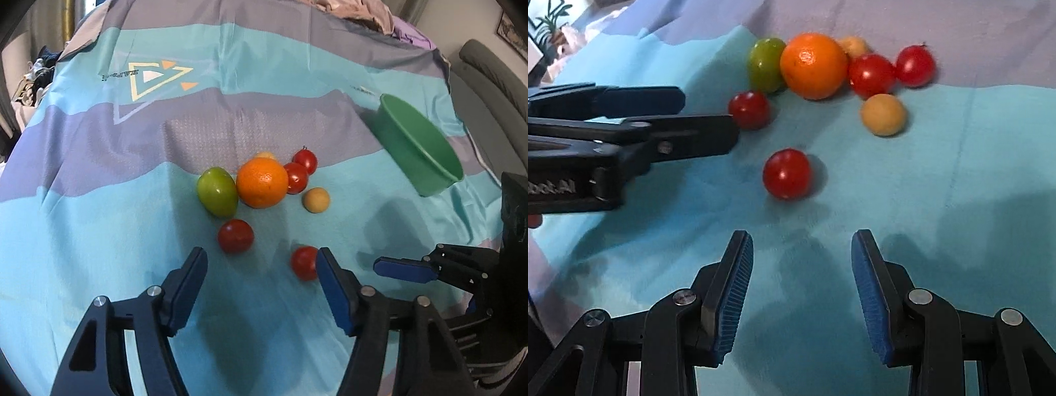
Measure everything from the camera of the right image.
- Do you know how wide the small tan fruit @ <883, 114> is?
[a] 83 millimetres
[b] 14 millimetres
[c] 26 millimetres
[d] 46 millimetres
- [c] 26 millimetres
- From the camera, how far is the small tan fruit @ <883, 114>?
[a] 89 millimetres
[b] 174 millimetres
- [b] 174 millimetres
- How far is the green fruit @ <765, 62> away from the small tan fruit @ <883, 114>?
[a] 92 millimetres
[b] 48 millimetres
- [a] 92 millimetres
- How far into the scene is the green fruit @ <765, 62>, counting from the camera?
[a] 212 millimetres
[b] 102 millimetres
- [a] 212 millimetres
